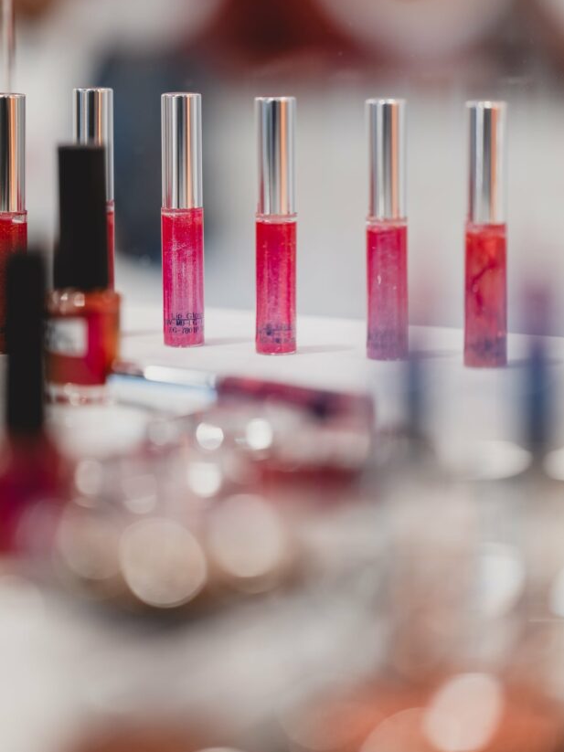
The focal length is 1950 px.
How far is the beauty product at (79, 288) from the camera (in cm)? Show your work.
Opposite edges: (84, 145), (84, 401)
Actual size: about 8.4 cm
Apparent size = 401 - 145 = 256 px
Depth = focal length * actual size / apparent size = 1950 * 8.4 / 256 = 64.0 cm
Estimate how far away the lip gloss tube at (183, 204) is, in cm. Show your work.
Opposite edges: (183, 93), (183, 347)
Actual size: about 9.5 cm
Apparent size = 347 - 93 = 254 px
Depth = focal length * actual size / apparent size = 1950 * 9.5 / 254 = 72.9 cm
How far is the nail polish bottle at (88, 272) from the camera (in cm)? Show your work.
Opposite edges: (93, 145), (80, 399)
Actual size: about 8.3 cm
Apparent size = sqrt((93 - 80)^2 + (399 - 145)^2) = 254 px
Depth = focal length * actual size / apparent size = 1950 * 8.3 / 254 = 63.7 cm
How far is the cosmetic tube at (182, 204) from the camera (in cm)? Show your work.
Opposite edges: (182, 92), (182, 346)
Actual size: about 9.5 cm
Apparent size = 346 - 92 = 254 px
Depth = focal length * actual size / apparent size = 1950 * 9.5 / 254 = 72.9 cm
